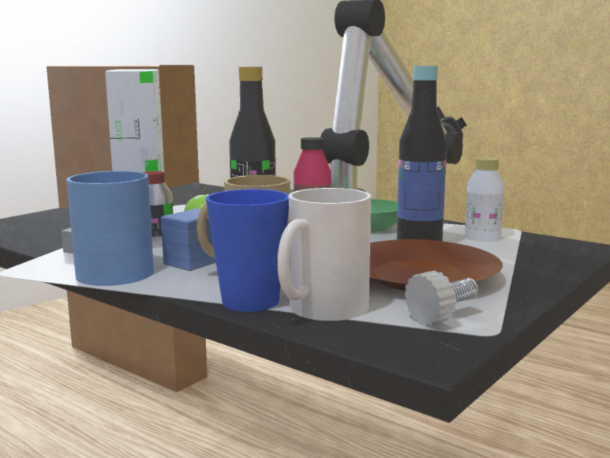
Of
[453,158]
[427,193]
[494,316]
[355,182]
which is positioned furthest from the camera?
[453,158]

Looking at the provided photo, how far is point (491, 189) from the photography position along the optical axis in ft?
2.96

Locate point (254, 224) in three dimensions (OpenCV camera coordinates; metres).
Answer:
(-0.047, -0.004, 0.636)

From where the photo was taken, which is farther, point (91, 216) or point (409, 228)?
point (409, 228)

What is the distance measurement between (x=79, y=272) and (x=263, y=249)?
23.8 centimetres

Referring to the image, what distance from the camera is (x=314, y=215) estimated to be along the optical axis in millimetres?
621

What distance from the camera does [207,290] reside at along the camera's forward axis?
0.73 m

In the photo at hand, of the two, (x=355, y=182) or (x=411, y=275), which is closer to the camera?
(x=411, y=275)

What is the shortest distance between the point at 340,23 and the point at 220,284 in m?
0.56

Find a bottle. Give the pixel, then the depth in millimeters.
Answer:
(422,163), 847 millimeters

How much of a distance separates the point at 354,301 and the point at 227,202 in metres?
0.17

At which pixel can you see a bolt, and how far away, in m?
[436,296], 0.608 m

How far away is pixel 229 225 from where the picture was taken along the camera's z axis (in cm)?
63.8

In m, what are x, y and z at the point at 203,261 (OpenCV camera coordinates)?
(-0.120, 0.039, 0.812)

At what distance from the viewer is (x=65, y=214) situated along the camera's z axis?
3.617 ft

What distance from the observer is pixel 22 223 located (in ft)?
3.42

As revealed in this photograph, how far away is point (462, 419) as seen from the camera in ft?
6.84

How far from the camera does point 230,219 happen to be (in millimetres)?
636

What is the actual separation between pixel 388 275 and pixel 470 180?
23.4cm

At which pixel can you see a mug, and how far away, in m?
(110, 227), 0.731 m
